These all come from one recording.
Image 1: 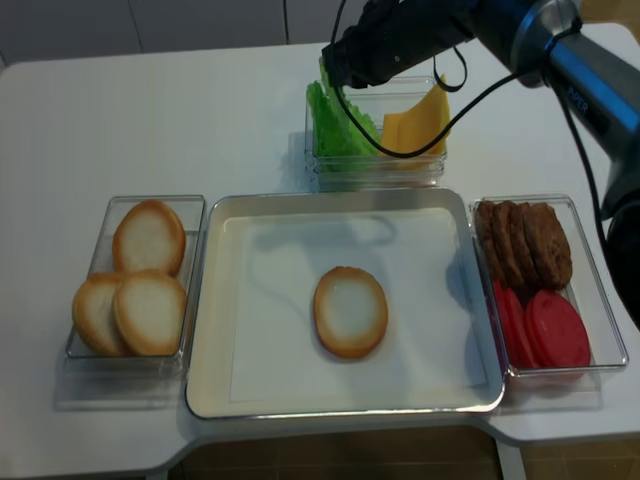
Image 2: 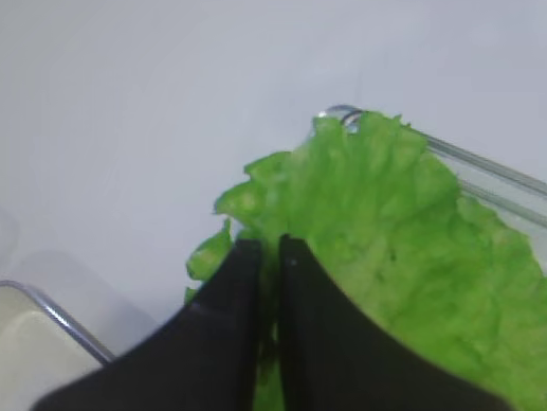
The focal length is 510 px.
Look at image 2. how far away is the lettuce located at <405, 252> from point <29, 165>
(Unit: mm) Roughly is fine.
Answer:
255 millimetres
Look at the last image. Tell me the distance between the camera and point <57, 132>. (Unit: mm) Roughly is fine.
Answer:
332 millimetres
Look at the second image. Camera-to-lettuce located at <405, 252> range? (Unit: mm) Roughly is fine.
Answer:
178 millimetres
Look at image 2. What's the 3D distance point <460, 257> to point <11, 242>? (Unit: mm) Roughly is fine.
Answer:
258 millimetres
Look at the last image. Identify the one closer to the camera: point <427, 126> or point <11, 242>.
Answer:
Point <427, 126>
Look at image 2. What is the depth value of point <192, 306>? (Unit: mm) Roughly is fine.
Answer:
87 millimetres
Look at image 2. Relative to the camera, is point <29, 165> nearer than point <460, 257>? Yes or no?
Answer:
No
